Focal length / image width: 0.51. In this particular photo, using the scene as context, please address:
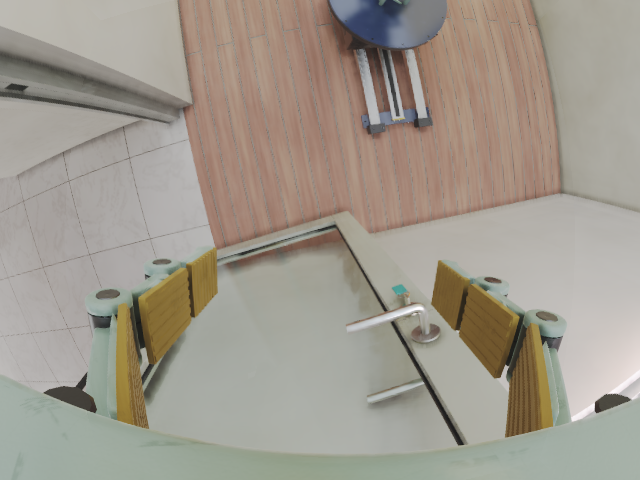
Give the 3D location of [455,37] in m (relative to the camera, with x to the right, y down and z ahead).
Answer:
(0.661, -0.989, 1.275)

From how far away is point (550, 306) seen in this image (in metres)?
0.627

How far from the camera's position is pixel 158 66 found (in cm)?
90.1

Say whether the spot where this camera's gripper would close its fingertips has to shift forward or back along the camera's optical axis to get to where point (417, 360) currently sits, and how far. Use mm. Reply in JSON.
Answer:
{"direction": "forward", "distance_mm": 236}

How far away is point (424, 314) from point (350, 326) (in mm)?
111

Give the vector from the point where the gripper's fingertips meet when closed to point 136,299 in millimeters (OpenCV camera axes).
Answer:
(-84, -1, -74)

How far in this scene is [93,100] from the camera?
25.65 inches

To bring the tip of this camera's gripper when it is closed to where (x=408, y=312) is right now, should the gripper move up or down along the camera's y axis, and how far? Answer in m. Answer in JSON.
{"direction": "down", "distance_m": 0.077}

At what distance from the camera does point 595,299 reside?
584 mm

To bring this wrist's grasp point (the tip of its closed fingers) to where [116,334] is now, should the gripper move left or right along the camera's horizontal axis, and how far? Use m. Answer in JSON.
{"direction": "left", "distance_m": 0.069}

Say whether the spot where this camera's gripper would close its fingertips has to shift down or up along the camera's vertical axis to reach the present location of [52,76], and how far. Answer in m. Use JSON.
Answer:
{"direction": "up", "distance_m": 0.366}

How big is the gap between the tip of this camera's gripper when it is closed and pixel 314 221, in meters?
1.236

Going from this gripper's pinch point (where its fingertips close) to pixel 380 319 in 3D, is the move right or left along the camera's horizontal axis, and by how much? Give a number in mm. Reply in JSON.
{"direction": "right", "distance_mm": 81}

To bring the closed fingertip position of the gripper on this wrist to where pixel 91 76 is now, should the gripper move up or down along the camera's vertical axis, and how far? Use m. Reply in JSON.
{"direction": "up", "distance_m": 0.428}

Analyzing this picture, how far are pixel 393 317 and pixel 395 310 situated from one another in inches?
0.42

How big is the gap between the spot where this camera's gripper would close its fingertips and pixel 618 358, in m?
0.622

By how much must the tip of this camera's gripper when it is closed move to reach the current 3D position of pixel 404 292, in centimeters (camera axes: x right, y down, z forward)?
(14.8, 6.8, 36.9)

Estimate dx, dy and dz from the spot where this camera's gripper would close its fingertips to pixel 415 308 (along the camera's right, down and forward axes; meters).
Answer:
(0.133, 0.072, 0.248)

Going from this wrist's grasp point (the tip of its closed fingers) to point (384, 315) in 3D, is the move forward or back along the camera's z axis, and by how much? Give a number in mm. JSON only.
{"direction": "forward", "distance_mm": 250}
